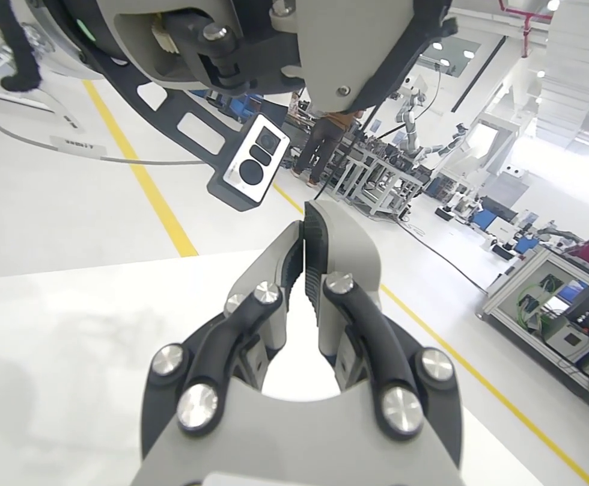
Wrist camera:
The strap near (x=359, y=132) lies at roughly 361.5 cm from the camera.
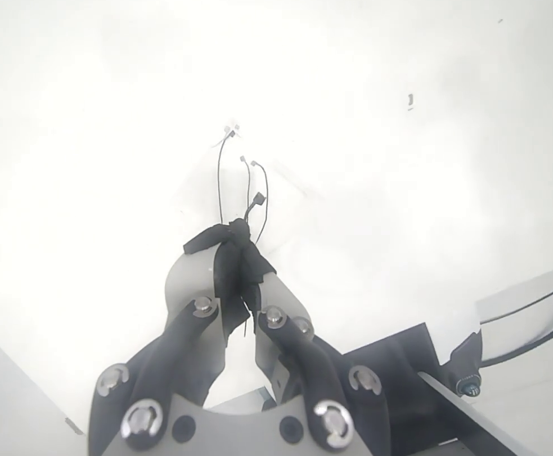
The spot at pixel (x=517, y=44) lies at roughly 23.8 cm from the camera.
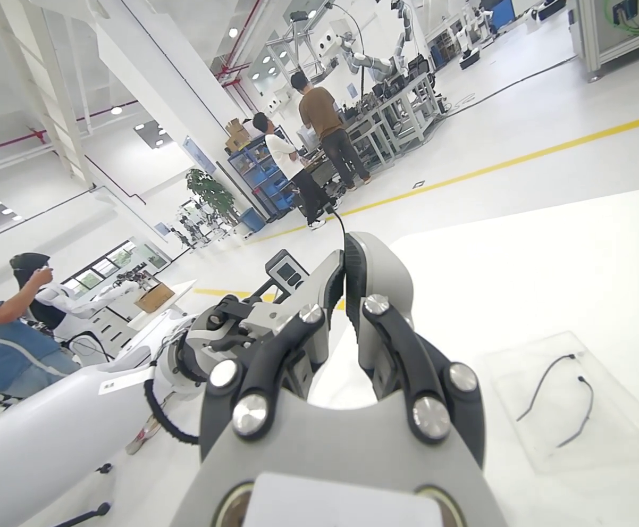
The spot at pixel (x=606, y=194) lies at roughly 101.6 cm from the camera.
